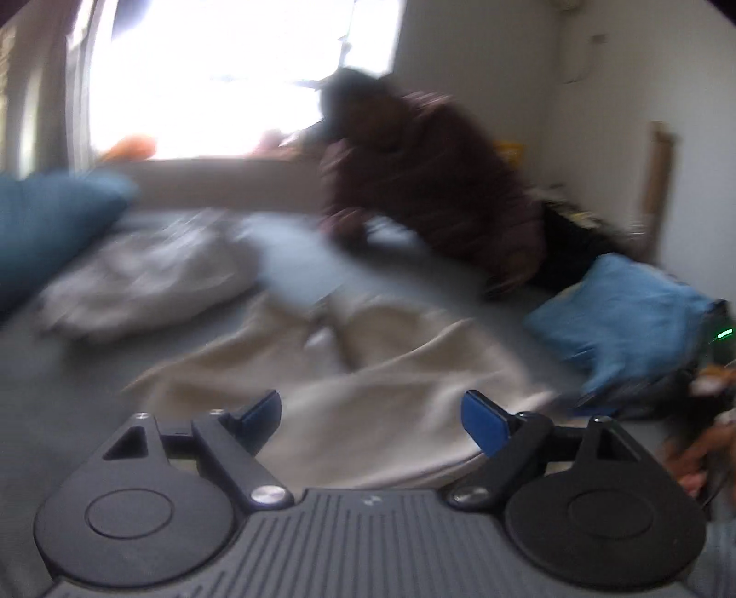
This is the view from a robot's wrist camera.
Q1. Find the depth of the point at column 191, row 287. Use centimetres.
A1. 45.1 cm

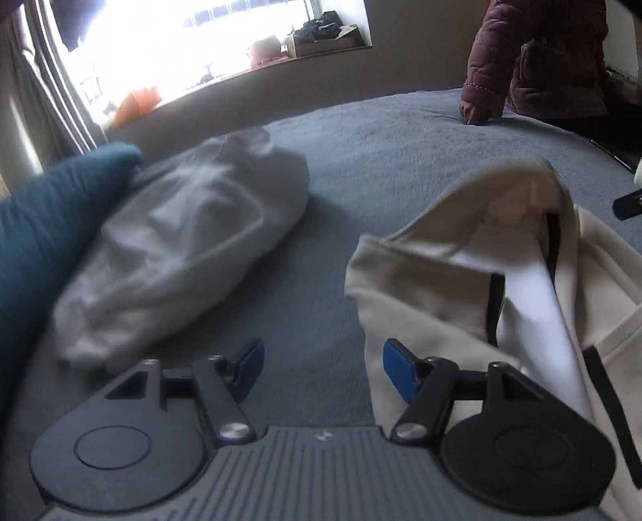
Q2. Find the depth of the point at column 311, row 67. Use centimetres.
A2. 107.6 cm

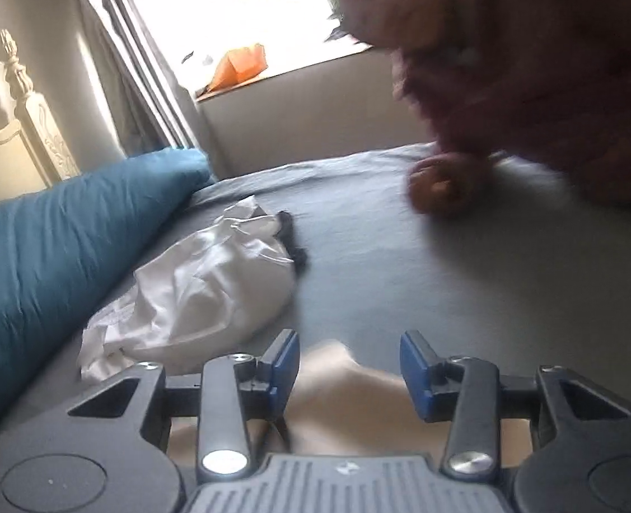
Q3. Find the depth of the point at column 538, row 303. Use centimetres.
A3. 41.5 cm

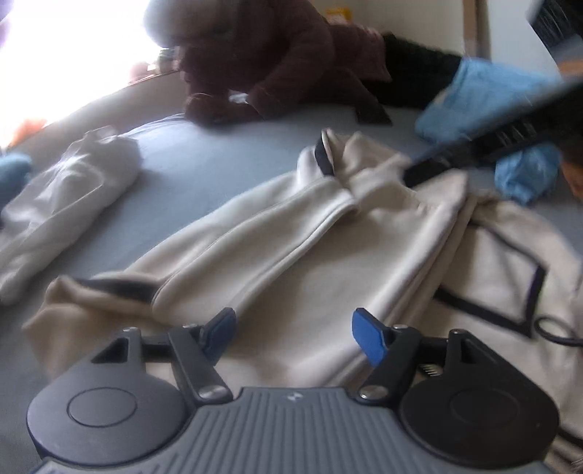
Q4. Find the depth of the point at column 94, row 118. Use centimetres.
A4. 99.1 cm

